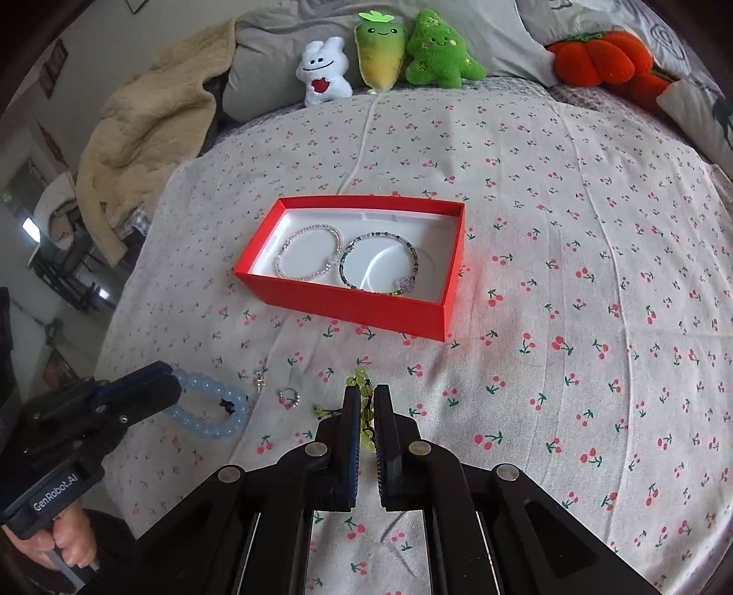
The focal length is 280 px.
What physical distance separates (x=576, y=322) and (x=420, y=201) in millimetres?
157

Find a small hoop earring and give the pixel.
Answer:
(289, 396)

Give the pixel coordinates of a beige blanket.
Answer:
[138,133]

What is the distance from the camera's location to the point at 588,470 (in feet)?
0.412

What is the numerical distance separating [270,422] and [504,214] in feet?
0.914

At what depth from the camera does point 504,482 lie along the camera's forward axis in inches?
2.38

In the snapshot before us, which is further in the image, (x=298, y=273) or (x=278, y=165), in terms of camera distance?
(x=278, y=165)

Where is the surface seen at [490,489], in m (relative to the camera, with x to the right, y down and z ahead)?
(0.034, 0.046, 0.062)

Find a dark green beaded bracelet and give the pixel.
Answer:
[380,268]

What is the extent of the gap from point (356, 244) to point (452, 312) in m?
0.096

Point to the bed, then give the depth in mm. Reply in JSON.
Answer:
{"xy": [573, 192], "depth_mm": 235}

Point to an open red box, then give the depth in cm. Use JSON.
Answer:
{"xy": [348, 300], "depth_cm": 19.9}

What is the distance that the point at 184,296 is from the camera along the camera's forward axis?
1.032ft

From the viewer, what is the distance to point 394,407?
0.190 meters

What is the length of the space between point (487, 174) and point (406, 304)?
217 millimetres

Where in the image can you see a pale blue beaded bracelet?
(211, 405)

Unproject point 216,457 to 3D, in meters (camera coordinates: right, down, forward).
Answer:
(-0.133, 0.118, 0.201)

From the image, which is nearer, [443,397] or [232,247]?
[443,397]

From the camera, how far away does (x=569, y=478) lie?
129 mm

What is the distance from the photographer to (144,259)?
0.502 m

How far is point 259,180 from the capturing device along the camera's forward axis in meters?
0.395

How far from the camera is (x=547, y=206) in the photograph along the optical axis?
234 millimetres
